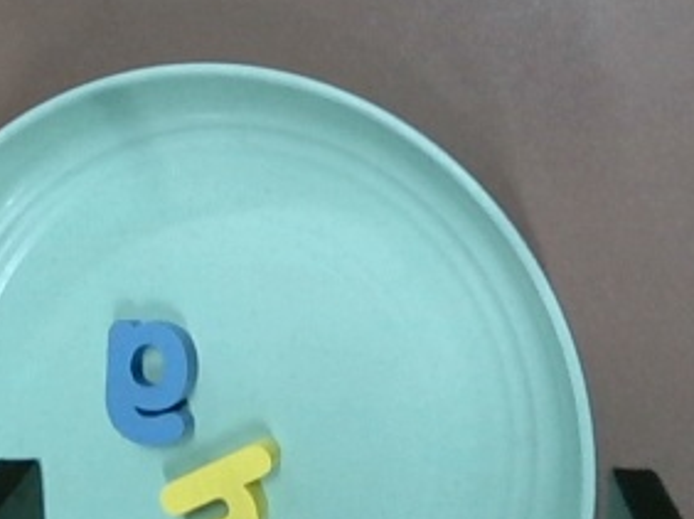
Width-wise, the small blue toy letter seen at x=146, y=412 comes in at 25 mm.
